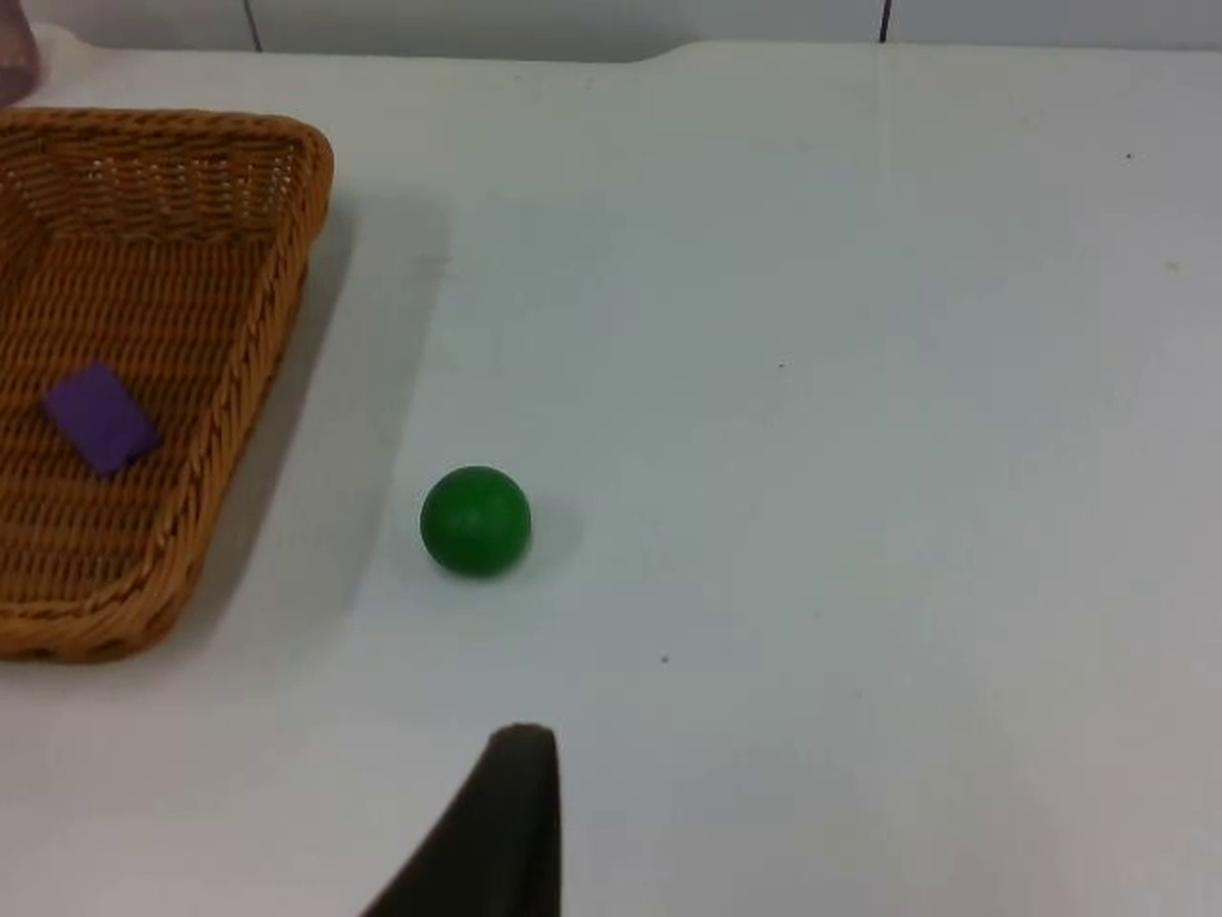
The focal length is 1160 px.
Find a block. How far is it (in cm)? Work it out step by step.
Location: (102, 419)
Edge pixels: (68, 377), (131, 461)
Apparent size = sqrt((131 - 68)**2 + (461 - 377)**2) = 105 px
Physical size ~ 4.2 cm
Depth = focal length * physical size / apparent size = 1160 * 4.2 / 105 = 46.4 cm
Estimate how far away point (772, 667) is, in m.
0.44
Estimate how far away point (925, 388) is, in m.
0.54
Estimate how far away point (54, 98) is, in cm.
71.6
